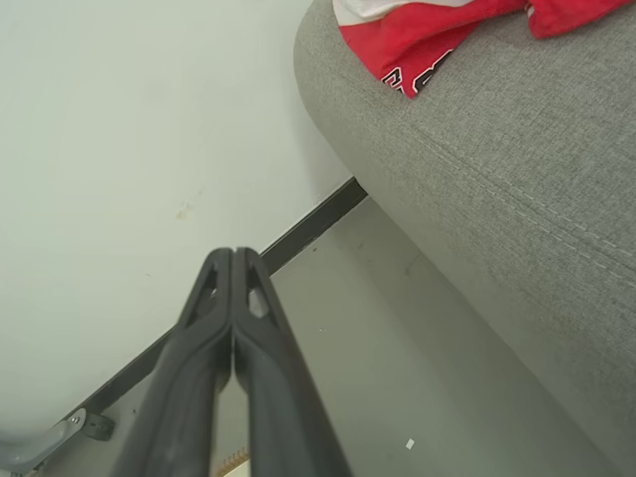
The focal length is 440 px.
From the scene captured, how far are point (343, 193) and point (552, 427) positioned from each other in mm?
419

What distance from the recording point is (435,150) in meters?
0.276

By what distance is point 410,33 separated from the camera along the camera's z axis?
265 millimetres

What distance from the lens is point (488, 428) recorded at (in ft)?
1.616

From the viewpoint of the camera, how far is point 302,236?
2.471 feet

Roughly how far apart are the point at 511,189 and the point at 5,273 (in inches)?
27.22

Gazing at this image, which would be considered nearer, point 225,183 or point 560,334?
point 560,334

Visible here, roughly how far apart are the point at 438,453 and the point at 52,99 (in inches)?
24.21

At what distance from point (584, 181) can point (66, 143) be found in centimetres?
56.4

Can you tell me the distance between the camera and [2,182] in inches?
21.24

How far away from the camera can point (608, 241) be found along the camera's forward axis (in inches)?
7.48

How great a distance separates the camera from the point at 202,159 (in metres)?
0.621

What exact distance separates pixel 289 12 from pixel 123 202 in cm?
34.2

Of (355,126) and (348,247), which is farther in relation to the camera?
(348,247)

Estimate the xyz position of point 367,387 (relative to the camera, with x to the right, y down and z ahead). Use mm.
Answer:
(64, 192, 585)

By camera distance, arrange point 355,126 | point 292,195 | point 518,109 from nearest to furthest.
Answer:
point 518,109
point 355,126
point 292,195

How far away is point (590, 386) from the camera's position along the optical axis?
8.85 inches

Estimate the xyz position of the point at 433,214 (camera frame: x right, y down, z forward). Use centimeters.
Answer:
(7.3, -1.6, 29.7)

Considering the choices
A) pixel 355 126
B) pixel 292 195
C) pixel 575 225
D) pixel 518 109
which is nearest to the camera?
pixel 575 225

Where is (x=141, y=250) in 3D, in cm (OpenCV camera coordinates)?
(-27.9, 1.6, 67.1)

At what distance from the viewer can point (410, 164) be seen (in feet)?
0.992

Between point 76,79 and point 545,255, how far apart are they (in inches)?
20.81

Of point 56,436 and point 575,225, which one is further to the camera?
point 56,436
